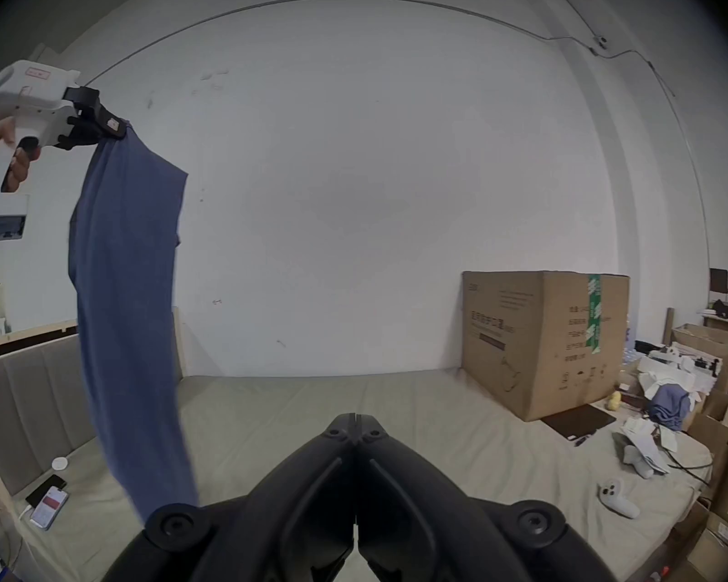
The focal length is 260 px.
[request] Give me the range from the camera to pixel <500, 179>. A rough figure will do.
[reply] ~125 centimetres.
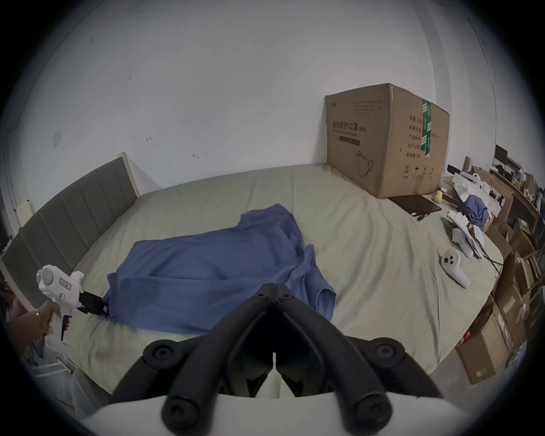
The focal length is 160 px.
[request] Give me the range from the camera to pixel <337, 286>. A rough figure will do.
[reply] ~31 centimetres.
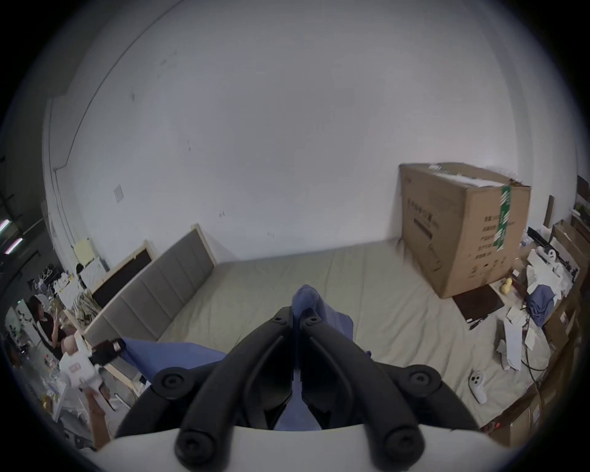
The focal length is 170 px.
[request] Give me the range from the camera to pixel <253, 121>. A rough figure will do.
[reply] ~90 centimetres.
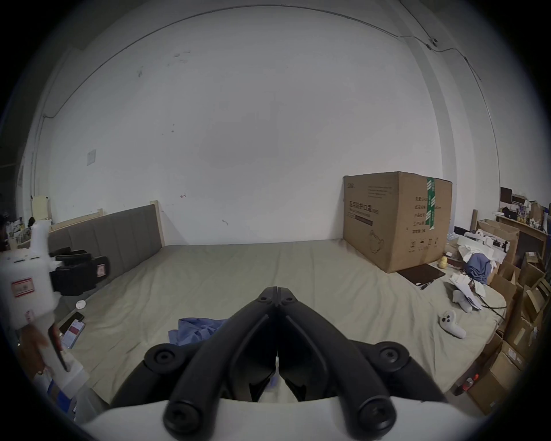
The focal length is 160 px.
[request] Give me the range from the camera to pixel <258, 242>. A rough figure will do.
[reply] ~125 centimetres.
